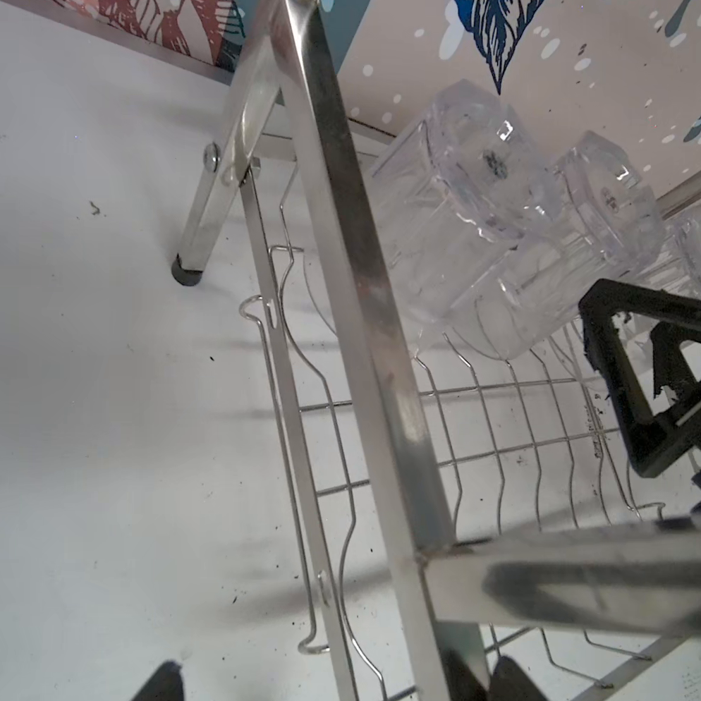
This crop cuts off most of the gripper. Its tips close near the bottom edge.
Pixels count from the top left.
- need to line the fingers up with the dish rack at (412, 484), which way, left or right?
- Looks like right.
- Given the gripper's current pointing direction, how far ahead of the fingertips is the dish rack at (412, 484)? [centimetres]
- It's 2.4 cm.
